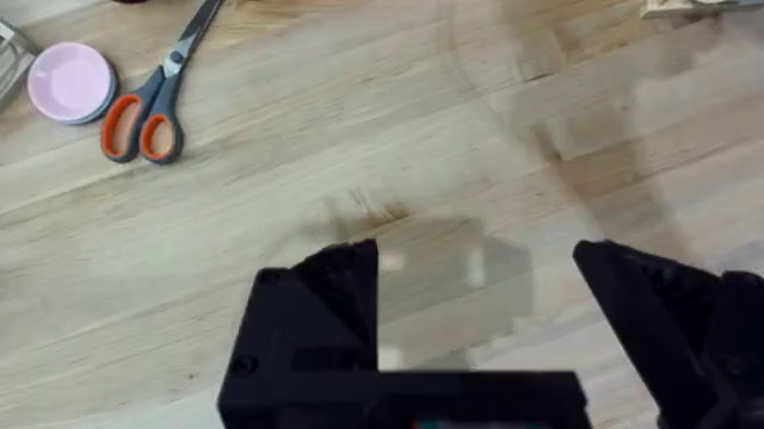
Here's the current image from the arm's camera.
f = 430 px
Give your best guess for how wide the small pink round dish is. 8.6 cm
